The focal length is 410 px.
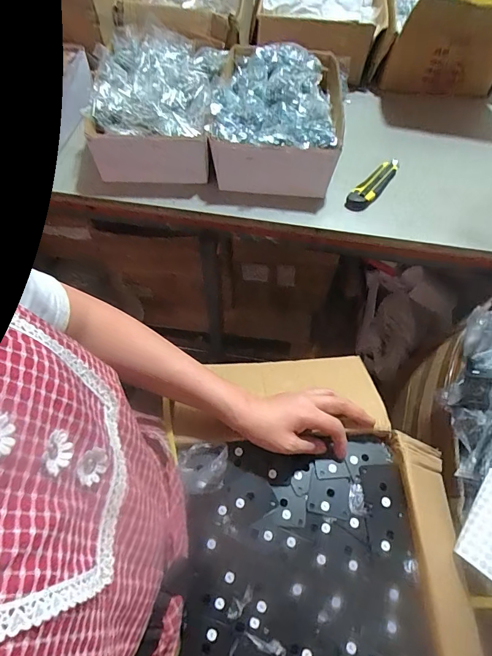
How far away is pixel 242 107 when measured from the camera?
0.743m

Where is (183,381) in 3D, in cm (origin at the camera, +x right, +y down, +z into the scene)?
(-7.5, 6.3, 49.0)

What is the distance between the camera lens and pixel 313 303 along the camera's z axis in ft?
4.250

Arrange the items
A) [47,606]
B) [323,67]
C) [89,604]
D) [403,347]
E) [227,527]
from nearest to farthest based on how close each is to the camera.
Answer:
[47,606]
[89,604]
[227,527]
[323,67]
[403,347]

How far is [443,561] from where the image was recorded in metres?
0.534

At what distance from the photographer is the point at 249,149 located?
69.5 centimetres

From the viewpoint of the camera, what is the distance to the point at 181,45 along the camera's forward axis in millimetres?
795

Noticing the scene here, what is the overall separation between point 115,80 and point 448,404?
818 millimetres

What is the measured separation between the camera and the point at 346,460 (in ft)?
1.744

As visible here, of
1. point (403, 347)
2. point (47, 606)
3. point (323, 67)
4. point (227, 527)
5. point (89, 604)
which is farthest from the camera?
point (403, 347)

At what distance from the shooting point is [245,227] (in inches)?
30.01

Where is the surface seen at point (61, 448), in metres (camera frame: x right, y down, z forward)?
(-0.121, 0.079, 0.267)

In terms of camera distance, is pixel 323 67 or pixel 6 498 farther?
pixel 323 67

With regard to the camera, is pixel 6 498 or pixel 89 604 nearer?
pixel 6 498

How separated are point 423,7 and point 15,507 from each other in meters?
0.976

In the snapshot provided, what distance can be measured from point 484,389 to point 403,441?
21.8 centimetres

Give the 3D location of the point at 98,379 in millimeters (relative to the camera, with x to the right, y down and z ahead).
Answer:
(-120, 42, 334)

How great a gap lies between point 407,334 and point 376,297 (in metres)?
0.157

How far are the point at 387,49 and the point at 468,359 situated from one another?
685 millimetres

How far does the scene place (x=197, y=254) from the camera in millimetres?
1067

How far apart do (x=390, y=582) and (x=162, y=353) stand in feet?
1.242

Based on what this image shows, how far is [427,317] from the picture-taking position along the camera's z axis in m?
1.115

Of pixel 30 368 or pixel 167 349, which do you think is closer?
pixel 30 368
